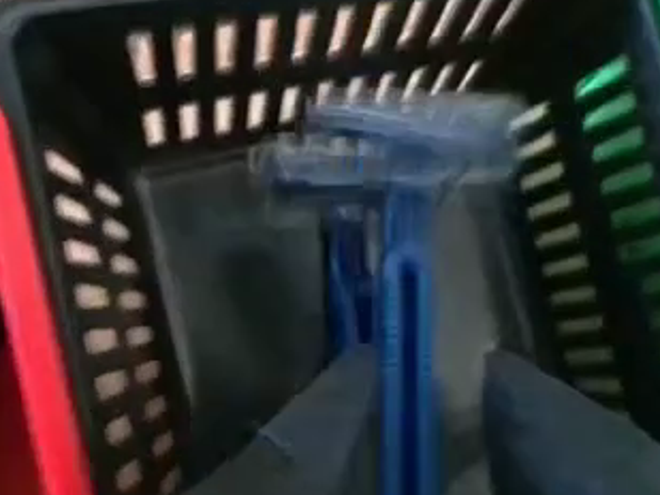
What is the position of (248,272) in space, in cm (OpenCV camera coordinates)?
(-1.8, 0.6, 15.7)

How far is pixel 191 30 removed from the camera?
0.384 ft

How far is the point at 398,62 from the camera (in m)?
0.145

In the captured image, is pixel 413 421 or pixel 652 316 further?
pixel 652 316

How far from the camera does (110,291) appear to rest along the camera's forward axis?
121mm

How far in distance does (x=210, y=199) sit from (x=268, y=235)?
0.050 ft

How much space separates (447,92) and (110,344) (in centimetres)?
9.6

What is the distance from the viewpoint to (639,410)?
142mm

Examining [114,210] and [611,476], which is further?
[114,210]

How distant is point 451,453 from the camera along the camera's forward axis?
0.523ft

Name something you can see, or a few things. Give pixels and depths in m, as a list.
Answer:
- blue razor [389, 312]: 0.106 m

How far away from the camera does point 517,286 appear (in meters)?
0.170

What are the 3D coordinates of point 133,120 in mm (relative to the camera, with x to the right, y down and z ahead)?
(-38, -25, 137)

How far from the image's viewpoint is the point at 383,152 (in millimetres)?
117

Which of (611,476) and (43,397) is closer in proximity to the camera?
(611,476)

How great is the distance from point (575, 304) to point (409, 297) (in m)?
0.065

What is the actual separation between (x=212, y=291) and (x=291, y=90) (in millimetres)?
47

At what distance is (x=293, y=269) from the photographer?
0.159 meters
